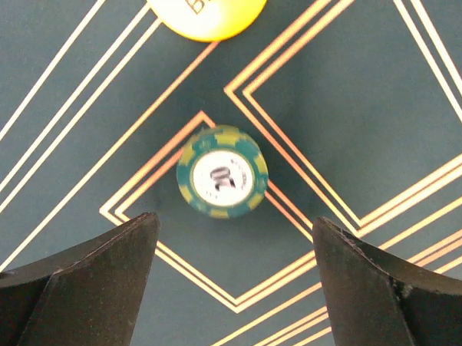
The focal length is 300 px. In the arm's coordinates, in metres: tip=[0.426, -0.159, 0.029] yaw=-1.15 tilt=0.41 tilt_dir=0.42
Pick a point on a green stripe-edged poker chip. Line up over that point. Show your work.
Green stripe-edged poker chip: pixel (223, 173)
Going straight down, the gripper lands at: (234, 210)
Offset right in the image ≈ -0.003 m
Offset up in the image ≈ 0.029 m
Image right, in the arm's axes = (cos(yaw), sin(yaw)) = (cos(-1.15), sin(-1.15)) = (0.408, -0.913)
Image up, in the arm's axes = (-sin(yaw), cos(yaw)) = (0.913, 0.408)
Move = offset right × image right + offset up × image up = -0.003 × (0.408, -0.913) + 0.029 × (0.913, 0.408) = (0.025, 0.015) m
New position = tip + move = (0.426, -0.159) + (0.025, 0.015) = (0.451, -0.144) m
Distance to move = √(0.025² + 0.015²) = 0.029 m
Lined up to begin with (within 0.02 m)? 0.029 ≥ 0.02, so no
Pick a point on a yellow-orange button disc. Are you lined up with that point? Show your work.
Yellow-orange button disc: pixel (208, 14)
Going straight down, the gripper lands at: (234, 210)
Offset right in the image ≈ -0.008 m
Offset up in the image ≈ 0.089 m
Image right, in the arm's axes = (cos(yaw), sin(yaw)) = (cos(-1.15), sin(-1.15)) = (0.408, -0.913)
Image up, in the arm's axes = (-sin(yaw), cos(yaw)) = (0.913, 0.408)
Move = offset right × image right + offset up × image up = -0.008 × (0.408, -0.913) + 0.089 × (0.913, 0.408) = (0.078, 0.044) m
New position = tip + move = (0.426, -0.159) + (0.078, 0.044) = (0.504, -0.115) m
Distance to move = √(0.078² + 0.044²) = 0.090 m
Lined up (within 0.02 m)? 0.090 ≥ 0.02, so no
